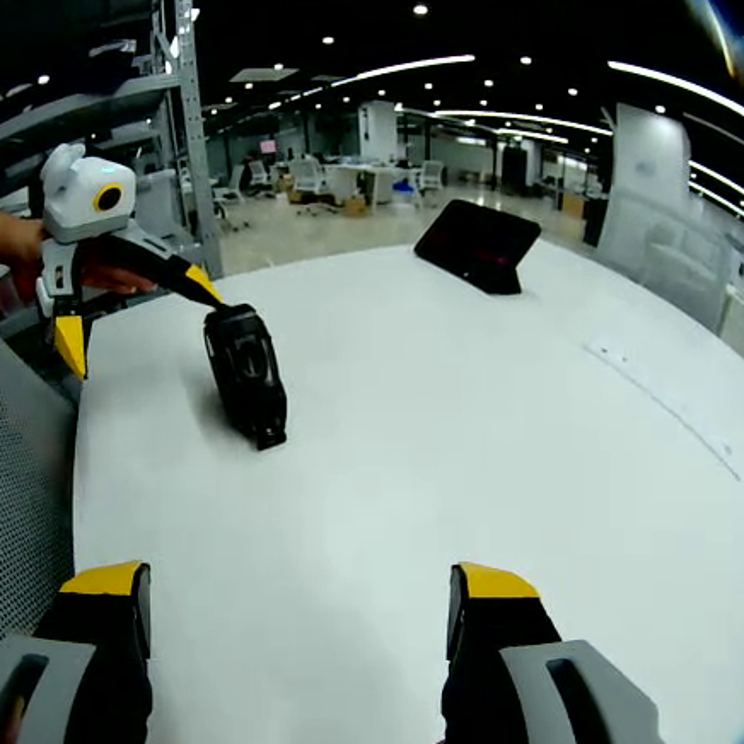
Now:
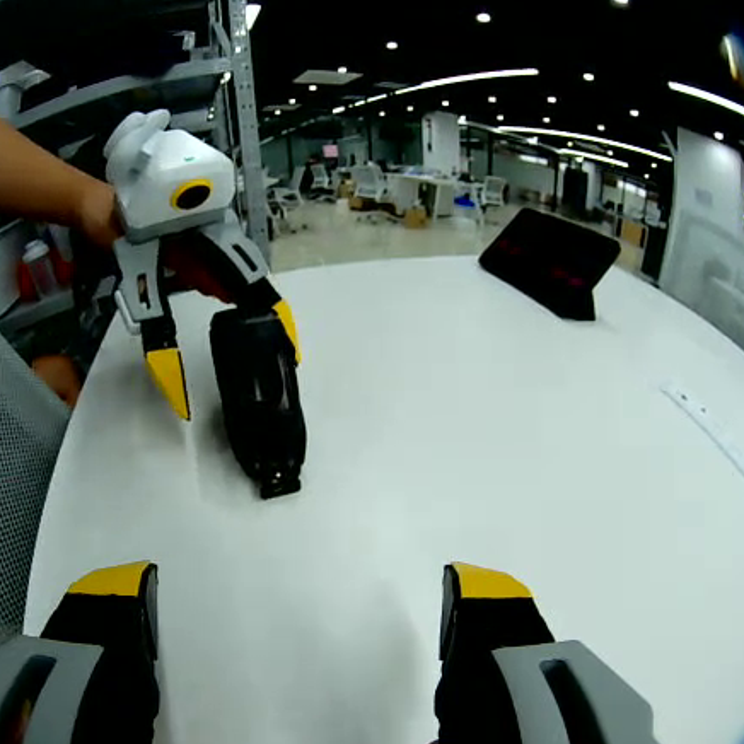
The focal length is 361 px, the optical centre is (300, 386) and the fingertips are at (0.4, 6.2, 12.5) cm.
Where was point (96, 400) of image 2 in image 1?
[101, 400]
